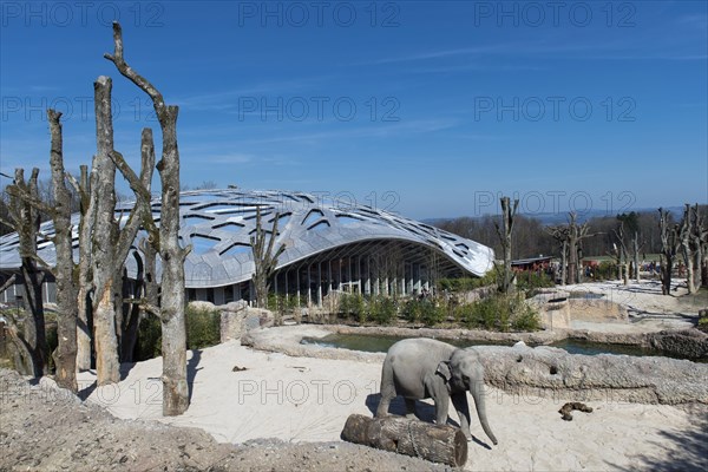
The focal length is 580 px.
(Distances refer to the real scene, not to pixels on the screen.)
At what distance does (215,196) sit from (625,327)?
70.7ft

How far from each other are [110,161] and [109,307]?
292cm

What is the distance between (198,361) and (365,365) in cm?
386

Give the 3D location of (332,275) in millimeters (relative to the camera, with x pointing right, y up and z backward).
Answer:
(-1056, -1912, -27953)

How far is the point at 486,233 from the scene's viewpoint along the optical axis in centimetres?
6962

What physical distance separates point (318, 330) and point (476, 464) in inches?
442

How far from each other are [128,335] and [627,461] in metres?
10.9

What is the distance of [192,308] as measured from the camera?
56.7ft

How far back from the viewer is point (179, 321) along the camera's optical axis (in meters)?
9.20

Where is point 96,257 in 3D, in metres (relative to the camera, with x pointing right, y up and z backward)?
(-5.12, -0.43, -11.47)

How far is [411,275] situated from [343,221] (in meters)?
6.29

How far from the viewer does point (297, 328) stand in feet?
58.1

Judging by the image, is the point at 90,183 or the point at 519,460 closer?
the point at 519,460

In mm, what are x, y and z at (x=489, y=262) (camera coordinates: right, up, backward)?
(8576, -1685, -36688)

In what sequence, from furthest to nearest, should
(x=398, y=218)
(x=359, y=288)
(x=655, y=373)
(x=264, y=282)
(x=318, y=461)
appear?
1. (x=398, y=218)
2. (x=359, y=288)
3. (x=264, y=282)
4. (x=655, y=373)
5. (x=318, y=461)

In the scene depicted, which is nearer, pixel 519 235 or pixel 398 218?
pixel 398 218

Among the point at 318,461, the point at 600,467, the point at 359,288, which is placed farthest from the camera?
the point at 359,288

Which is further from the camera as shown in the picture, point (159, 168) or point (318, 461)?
point (159, 168)

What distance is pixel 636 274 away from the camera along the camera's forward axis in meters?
35.0

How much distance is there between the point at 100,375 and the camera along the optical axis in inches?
436

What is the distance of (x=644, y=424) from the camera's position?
8.08 m

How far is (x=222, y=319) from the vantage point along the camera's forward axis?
1559 cm

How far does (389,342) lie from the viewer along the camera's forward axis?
55.0 ft
